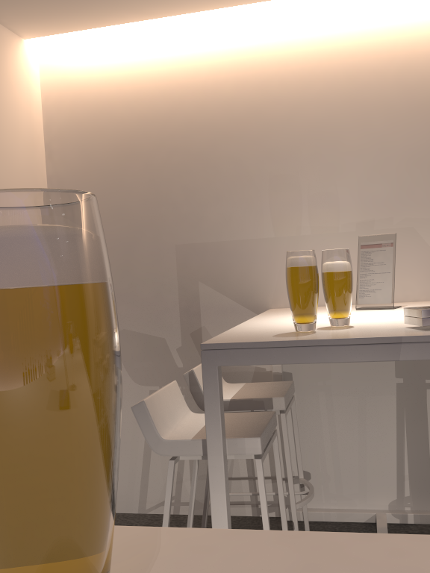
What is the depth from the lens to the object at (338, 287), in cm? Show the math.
Opposite edges: (336, 248), (336, 326)
Real size across the view ~ 26.3 cm
Apparent size = 326 - 248 = 78 px
Focal length ~ 660 px
Distance from the camera = focal length * real size / apparent size = 660 * 26.3 / 78 = 222.5 cm
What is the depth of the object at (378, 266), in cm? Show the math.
Opposite edges: (375, 235), (374, 309)
Real size across the view ~ 33.1 cm
Apparent size = sqrt((375 - 374)**2 + (309 - 235)**2) = 74 px
Distance from the camera = focal length * real size / apparent size = 660 * 33.1 / 74 = 295.2 cm
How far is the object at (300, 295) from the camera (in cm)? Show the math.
Opposite edges: (302, 250), (302, 331)
Real size across the view ~ 26.3 cm
Apparent size = 331 - 250 = 81 px
Distance from the camera = focal length * real size / apparent size = 660 * 26.3 / 81 = 214.3 cm
